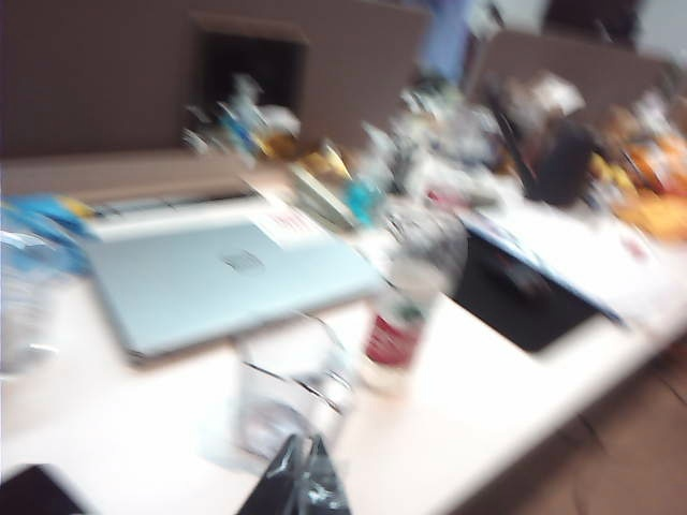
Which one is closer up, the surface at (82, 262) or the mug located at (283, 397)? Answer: The mug located at (283, 397).
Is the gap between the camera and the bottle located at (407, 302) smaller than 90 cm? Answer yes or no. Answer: Yes.
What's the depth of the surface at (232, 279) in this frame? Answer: Around 57.9 cm.
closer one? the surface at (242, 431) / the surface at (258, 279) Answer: The surface at (242, 431).
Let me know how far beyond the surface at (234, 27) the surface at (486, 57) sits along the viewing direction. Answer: Around 22.3 cm.
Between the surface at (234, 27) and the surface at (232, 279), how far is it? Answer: Around 43.3 cm.
